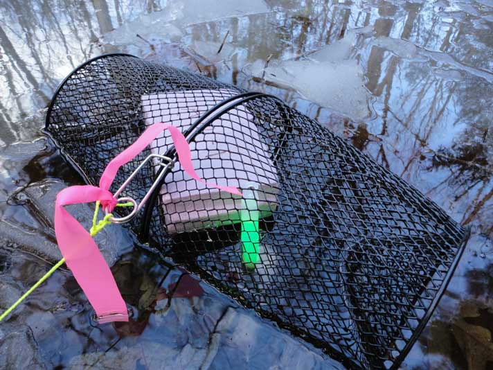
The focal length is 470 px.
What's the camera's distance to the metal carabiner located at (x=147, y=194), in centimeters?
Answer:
47.2
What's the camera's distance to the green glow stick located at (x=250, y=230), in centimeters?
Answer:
55.6
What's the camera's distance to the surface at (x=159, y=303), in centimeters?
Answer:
55.9
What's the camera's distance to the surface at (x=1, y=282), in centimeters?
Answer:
56.0
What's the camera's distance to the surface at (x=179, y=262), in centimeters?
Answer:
59.2
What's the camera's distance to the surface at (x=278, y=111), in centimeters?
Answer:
62.4
